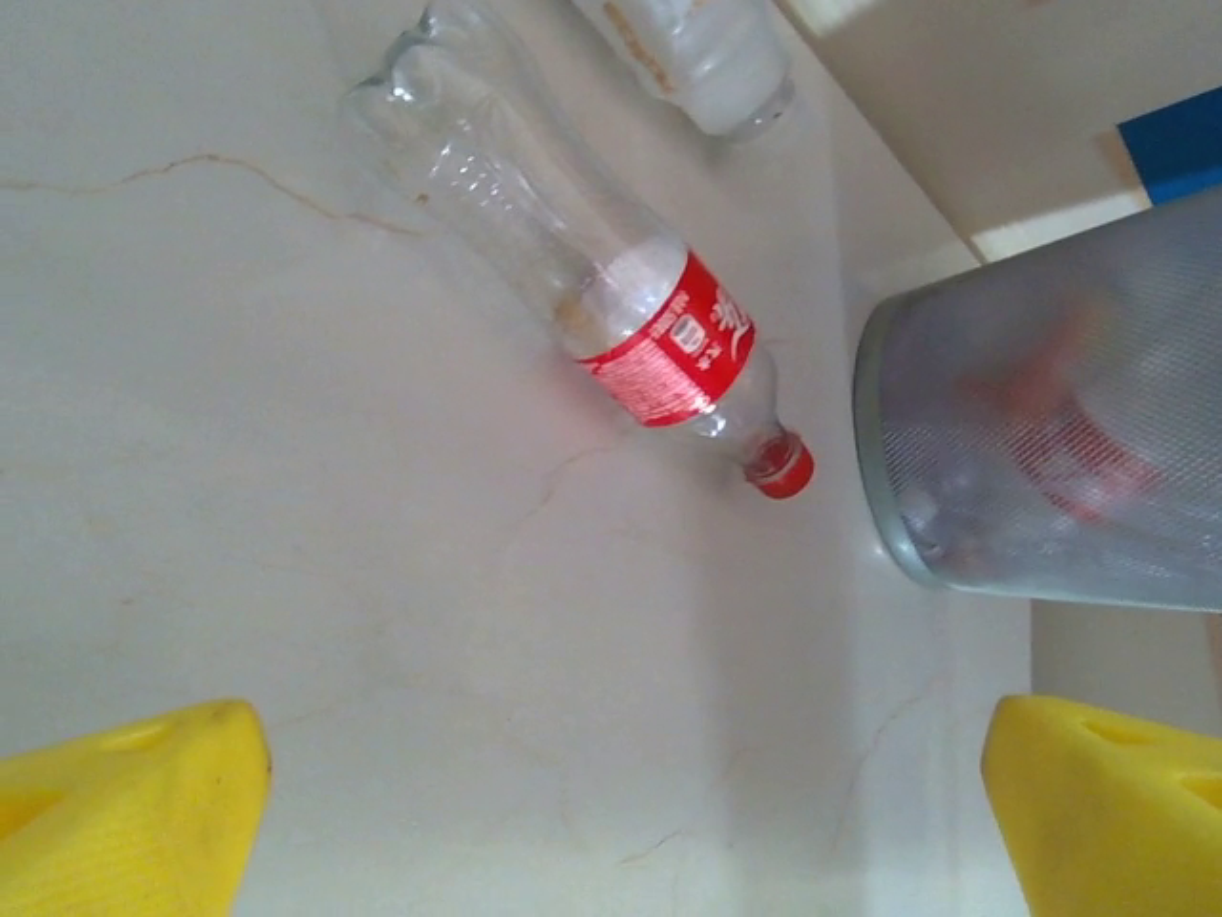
1. Suppose both were swapped for identical balls at the same spots. Which ball would appear larger, the red cap near [783, 469] or the bottle near [464, 123]?
(A) the red cap (B) the bottle
B
2. A horizontal line sweeps up the photo from the bottom edge. Which of the red cap near [783, 469] or the bottle near [464, 123] does it touch first?
(A) the bottle (B) the red cap
B
3. Which direction, right or left from the camera's perspective, does the bottle near [464, 123] travel if someone pushes it directly away from the red cap near [783, 469]?
(A) left (B) right
A
4. Using screen coordinates where y increases downward, is the dy needed to move a cursor from the bottle near [464, 123] to the red cap near [783, 469] positive or negative?
(A) positive (B) negative
A
5. Would the left-right distance between the bottle near [464, 123] and the red cap near [783, 469] start shrinking if the bottle near [464, 123] rolled toward the left of the picture?
(A) yes (B) no
B
